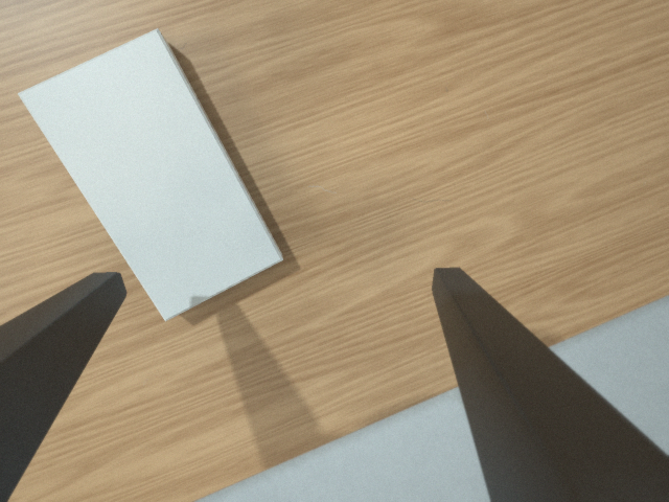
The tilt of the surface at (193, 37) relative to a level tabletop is 0°.
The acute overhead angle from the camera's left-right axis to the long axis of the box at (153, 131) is 64°.
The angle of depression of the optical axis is 76°.
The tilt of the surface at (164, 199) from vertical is 90°.
